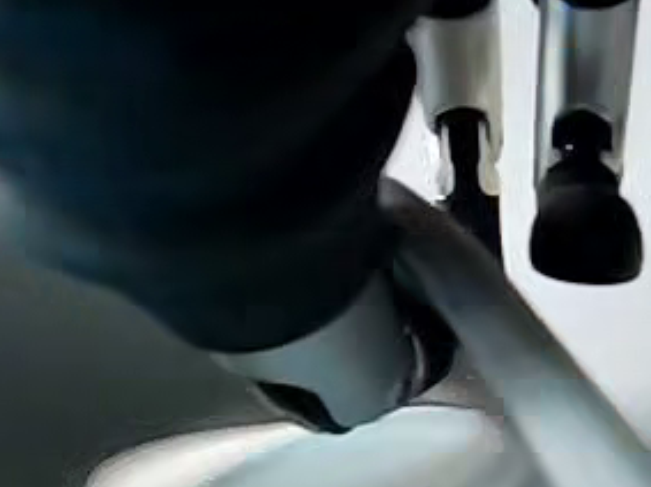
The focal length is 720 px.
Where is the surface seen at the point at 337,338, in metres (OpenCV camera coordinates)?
(0.001, 0.011, 0.081)

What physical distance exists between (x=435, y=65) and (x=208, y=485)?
0.115m

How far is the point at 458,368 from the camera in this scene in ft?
0.346

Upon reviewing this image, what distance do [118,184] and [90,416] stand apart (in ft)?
0.317

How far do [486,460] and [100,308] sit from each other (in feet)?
0.291

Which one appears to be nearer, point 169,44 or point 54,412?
point 169,44

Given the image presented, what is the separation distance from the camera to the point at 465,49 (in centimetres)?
12.3

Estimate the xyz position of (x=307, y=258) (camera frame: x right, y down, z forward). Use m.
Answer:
(-0.002, 0.001, 0.067)

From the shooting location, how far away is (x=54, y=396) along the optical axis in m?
0.133

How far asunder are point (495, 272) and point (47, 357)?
0.264 ft

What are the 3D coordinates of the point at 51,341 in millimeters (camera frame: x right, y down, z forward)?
(-46, 17, 131)

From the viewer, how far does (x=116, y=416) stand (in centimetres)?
14.3

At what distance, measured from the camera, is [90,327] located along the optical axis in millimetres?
134

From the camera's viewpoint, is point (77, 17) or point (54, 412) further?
point (54, 412)

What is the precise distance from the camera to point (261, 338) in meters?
0.076

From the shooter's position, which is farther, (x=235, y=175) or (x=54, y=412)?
(x=54, y=412)

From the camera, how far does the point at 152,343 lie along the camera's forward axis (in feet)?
0.465

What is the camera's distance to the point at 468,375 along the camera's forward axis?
0.357 ft

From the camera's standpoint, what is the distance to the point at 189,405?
0.148 m

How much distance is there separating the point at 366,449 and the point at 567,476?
3.53 inches

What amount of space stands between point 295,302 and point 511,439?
0.339ft
